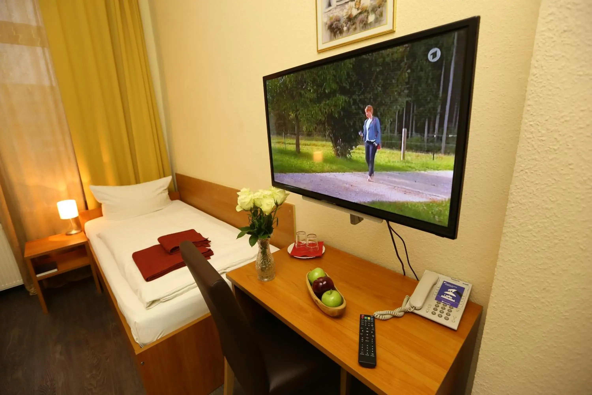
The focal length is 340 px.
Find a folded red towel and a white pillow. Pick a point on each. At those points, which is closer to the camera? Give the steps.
Folded red towel: pixel (161, 261), depth ~ 178.6 cm
White pillow: pixel (132, 198), depth ~ 271.4 cm
Comparison: 178.6 < 271.4
Answer: folded red towel
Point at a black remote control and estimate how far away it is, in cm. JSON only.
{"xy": [367, 341], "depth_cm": 105.2}
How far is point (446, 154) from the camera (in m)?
0.962
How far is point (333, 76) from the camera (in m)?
1.213
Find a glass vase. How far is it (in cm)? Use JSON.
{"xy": [264, 261], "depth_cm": 141.6}
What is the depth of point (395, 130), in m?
1.074
